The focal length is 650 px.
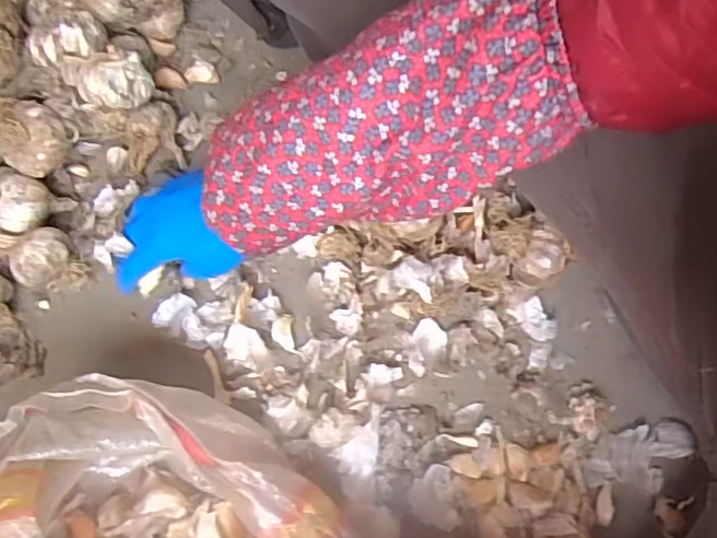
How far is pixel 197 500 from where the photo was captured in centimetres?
44.7

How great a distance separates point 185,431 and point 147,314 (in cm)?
13.5

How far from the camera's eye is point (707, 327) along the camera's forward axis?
0.40m

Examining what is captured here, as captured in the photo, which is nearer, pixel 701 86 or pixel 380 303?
pixel 701 86

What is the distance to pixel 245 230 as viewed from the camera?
1.345 ft

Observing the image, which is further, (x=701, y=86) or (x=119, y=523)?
(x=119, y=523)

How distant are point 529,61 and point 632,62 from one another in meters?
0.05

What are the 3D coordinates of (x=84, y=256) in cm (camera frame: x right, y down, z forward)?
(-22.8, -1.0, 54.1)

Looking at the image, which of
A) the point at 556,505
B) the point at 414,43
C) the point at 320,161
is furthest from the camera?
the point at 556,505

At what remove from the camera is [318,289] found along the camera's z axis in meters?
0.53

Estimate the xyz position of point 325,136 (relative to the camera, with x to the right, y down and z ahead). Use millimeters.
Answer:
(-18, -73, 356)

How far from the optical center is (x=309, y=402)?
50.4 centimetres

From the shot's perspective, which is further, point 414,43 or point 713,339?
point 713,339

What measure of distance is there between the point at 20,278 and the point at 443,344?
0.33 m

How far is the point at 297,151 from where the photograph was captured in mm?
368

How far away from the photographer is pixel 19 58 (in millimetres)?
529

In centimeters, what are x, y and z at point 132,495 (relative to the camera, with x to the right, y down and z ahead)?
(-15.5, 15.6, 44.7)

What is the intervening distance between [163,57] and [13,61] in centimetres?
12.7

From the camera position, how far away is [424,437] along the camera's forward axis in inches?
19.37

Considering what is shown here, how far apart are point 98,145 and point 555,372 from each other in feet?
1.41

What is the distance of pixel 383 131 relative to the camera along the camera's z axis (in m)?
0.35

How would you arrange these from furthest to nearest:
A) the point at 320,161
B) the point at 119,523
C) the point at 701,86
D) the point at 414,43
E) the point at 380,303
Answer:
1. the point at 380,303
2. the point at 119,523
3. the point at 320,161
4. the point at 414,43
5. the point at 701,86

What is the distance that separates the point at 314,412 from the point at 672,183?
29.4 cm
